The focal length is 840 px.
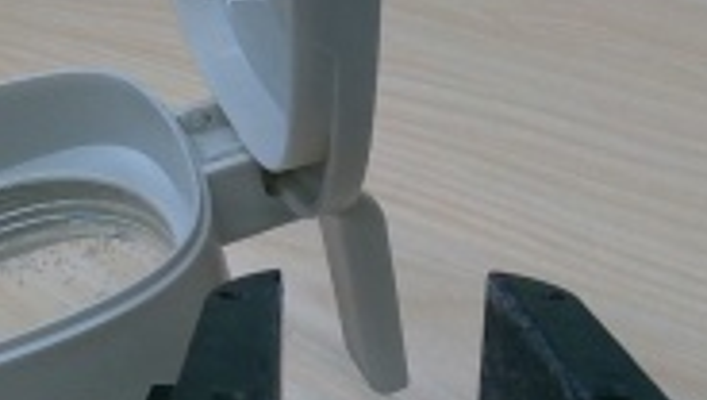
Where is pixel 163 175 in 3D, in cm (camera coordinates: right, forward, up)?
(-3.6, 15.9, 0.5)

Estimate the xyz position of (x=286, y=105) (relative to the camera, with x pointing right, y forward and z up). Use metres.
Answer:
(-0.009, 0.114, 0.012)

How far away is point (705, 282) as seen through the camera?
25.5cm

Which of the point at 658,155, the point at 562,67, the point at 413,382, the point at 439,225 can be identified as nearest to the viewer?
the point at 413,382

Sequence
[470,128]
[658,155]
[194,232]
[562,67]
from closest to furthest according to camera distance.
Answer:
[194,232], [658,155], [470,128], [562,67]

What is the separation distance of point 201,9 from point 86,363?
0.08 meters

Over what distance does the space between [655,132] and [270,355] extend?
266 mm

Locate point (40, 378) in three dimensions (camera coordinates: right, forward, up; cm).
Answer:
(-4.4, 11.2, -2.5)

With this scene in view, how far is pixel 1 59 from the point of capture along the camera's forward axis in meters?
0.40

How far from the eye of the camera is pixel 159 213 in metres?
0.16

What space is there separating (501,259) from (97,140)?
143 mm

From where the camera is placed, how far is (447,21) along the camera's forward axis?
0.39 meters

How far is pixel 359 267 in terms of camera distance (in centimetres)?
16.6

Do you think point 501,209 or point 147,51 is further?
point 147,51

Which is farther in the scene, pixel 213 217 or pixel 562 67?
pixel 562 67

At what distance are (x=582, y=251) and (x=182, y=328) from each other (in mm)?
179

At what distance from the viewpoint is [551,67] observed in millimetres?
357

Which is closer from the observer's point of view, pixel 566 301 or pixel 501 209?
pixel 566 301

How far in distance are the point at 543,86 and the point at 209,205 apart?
0.24 meters

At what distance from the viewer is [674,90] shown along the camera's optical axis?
33.7 centimetres

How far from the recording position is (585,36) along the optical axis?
37.5 centimetres

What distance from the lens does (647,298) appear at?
25.1 centimetres

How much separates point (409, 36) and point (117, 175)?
0.785 ft
